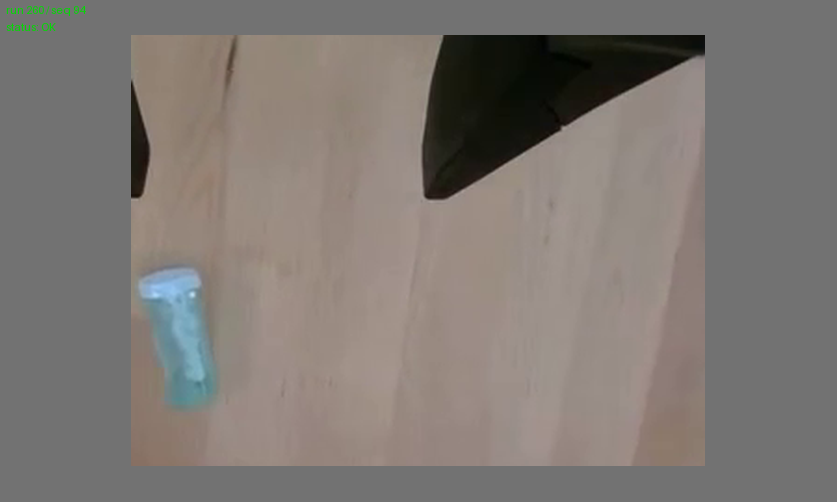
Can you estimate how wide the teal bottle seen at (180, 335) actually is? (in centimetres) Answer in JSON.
{"answer_cm": 2.5}
